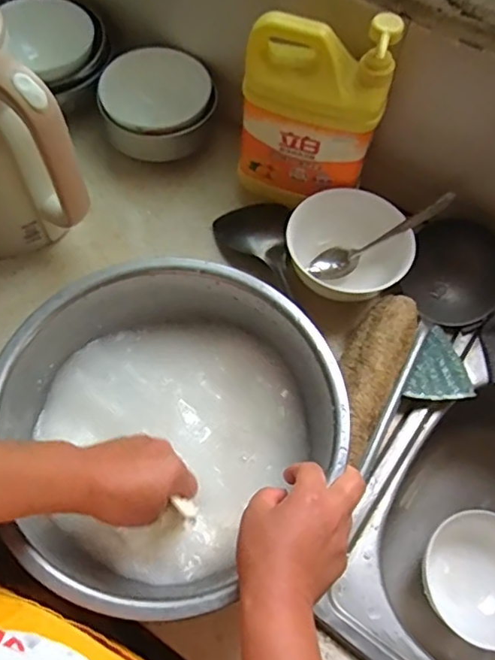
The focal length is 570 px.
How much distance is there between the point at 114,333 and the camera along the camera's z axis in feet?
1.93

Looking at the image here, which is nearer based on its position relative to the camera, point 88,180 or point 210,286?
point 210,286

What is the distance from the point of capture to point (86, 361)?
0.56m

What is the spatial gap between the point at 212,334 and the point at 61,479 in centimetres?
23.0

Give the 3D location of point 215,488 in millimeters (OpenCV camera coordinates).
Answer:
(-31, 150, 538)

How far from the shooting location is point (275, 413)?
55.6 centimetres

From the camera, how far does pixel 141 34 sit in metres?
0.83

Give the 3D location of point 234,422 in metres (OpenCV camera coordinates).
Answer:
(-0.013, 0.091, 0.557)

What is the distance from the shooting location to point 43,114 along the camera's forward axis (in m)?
0.49

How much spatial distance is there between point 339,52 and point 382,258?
0.21m

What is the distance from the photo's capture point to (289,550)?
0.40 meters

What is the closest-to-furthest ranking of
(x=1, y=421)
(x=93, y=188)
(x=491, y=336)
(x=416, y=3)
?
(x=1, y=421), (x=416, y=3), (x=491, y=336), (x=93, y=188)

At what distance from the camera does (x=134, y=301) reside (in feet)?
1.85

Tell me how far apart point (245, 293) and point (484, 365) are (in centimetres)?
28.4

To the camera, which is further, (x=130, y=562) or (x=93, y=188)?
(x=93, y=188)

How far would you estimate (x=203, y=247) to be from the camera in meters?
0.69

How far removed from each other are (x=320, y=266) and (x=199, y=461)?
0.25 metres

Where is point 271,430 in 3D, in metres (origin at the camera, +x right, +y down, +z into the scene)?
(0.023, 0.097, 0.550)

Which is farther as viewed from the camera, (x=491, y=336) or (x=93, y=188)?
(x=93, y=188)

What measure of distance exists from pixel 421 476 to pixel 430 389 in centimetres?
14.7

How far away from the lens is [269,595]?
0.38 metres

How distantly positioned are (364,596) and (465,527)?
0.18m

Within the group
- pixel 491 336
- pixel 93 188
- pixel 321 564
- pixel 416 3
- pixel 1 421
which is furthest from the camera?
pixel 93 188
